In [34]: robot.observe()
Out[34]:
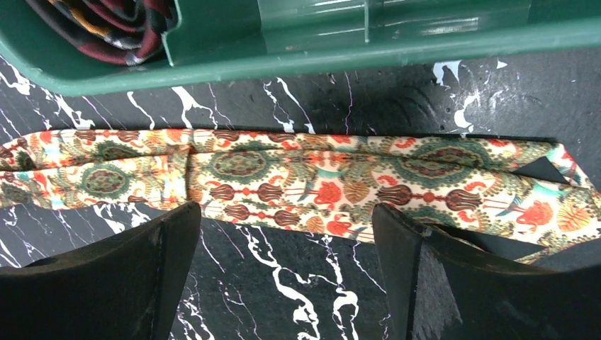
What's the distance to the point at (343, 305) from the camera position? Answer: About 9.5 inches.
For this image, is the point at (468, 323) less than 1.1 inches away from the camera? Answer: No.
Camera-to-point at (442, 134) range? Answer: About 6.2 inches.
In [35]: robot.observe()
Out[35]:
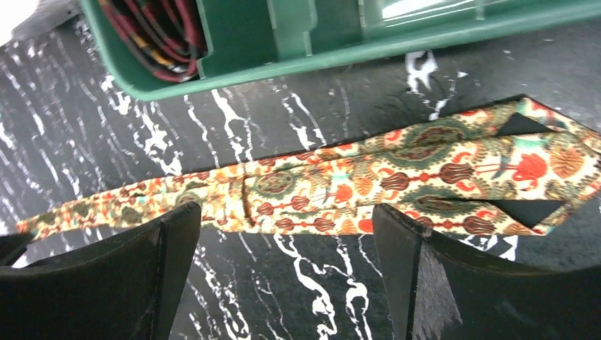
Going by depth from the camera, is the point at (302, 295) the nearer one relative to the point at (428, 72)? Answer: No.
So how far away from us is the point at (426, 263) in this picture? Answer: About 3.4 inches.
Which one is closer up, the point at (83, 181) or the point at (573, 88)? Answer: The point at (573, 88).
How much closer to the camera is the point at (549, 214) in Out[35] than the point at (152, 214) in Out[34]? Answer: 3.4 inches.
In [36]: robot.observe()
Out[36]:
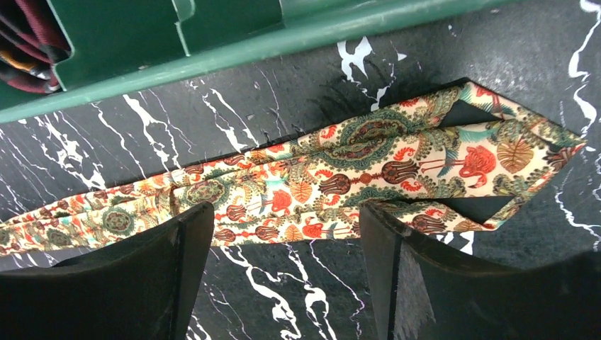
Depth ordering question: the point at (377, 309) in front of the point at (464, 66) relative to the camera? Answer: Yes.
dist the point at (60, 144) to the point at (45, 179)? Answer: About 2.4 inches.
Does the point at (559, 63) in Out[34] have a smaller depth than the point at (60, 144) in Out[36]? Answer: Yes.
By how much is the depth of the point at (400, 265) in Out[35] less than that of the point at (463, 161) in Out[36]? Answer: 1.3 inches.
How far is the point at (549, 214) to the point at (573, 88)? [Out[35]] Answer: About 2.6 inches.
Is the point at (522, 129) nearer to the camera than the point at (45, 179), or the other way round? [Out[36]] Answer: The point at (522, 129).
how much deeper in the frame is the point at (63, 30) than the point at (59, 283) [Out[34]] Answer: About 1.7 inches.
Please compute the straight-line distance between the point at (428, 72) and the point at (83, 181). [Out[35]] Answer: About 17.3 inches.
